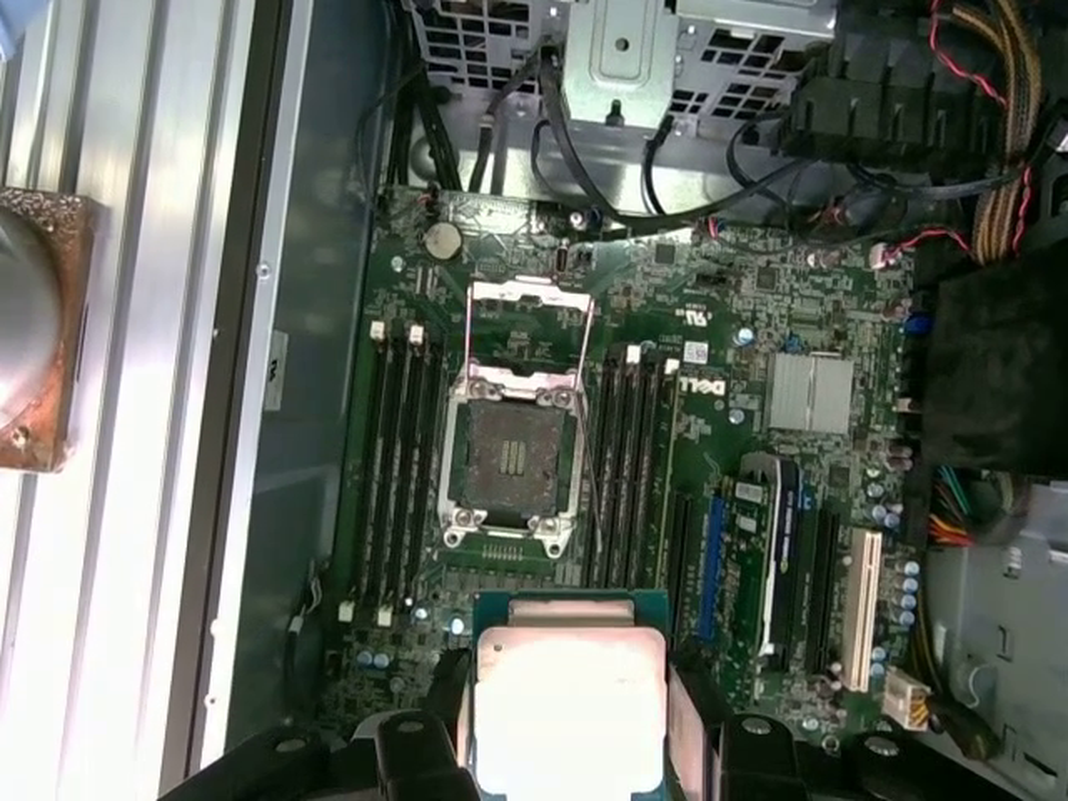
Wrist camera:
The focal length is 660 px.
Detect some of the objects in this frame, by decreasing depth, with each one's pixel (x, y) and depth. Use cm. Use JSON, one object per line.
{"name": "green computer motherboard", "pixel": [711, 423], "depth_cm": 36.7}
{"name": "rusty brown metal block", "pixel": [37, 441], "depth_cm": 36.7}

